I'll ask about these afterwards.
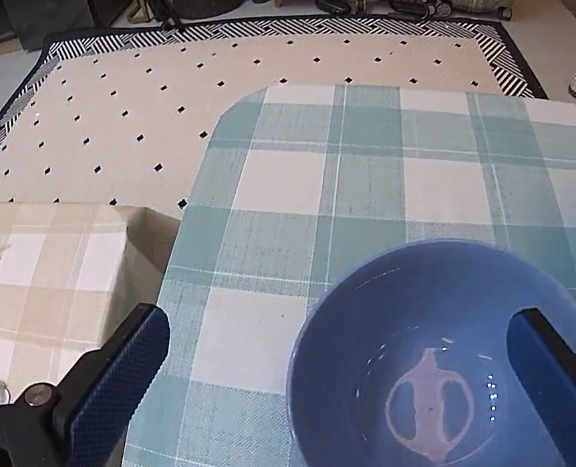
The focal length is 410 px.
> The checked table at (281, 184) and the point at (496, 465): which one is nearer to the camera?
point at (496, 465)
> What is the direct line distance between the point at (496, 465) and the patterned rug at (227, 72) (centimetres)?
159.5
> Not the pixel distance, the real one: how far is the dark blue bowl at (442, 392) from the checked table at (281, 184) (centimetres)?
27.6
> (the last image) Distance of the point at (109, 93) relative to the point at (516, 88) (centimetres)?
168.3
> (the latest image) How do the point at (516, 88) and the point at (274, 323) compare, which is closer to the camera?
point at (274, 323)
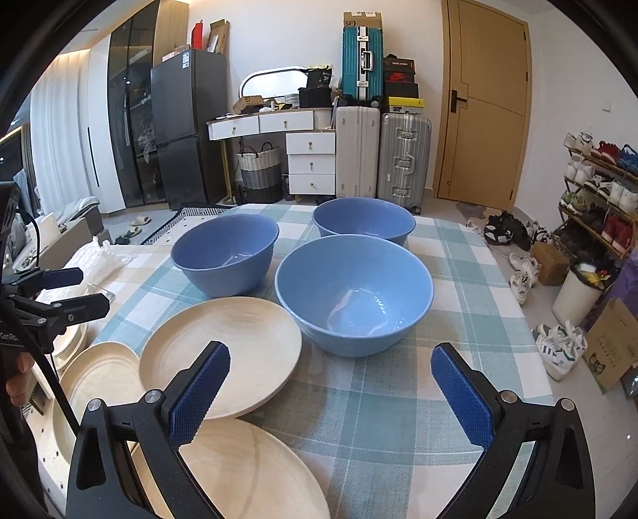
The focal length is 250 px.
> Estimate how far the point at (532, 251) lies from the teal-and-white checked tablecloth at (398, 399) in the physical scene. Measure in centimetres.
178.7
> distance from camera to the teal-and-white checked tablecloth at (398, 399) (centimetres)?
25.6
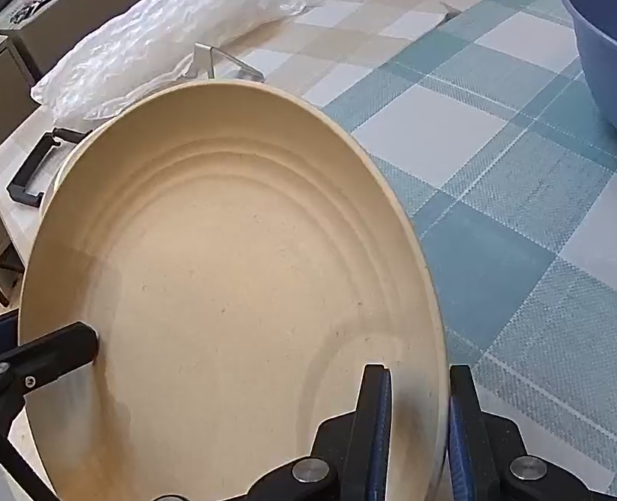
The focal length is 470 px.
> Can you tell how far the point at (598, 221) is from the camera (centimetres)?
20.5
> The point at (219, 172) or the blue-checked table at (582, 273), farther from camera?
blue-checked table at (582, 273)
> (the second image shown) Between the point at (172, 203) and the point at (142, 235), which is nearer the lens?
point at (142, 235)
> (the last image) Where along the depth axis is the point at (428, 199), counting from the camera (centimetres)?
24.3
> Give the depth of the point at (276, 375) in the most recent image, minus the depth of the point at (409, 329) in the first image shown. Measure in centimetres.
-15.6
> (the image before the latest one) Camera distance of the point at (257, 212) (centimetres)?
68.7
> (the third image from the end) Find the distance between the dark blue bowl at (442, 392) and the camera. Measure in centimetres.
29.7
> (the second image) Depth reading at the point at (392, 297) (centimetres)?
35.2
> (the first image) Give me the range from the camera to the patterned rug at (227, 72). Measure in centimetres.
154.7
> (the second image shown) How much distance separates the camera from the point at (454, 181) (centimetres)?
232.5
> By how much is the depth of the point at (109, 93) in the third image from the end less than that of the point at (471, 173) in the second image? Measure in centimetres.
66.9
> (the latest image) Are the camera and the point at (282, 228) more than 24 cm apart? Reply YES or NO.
NO.
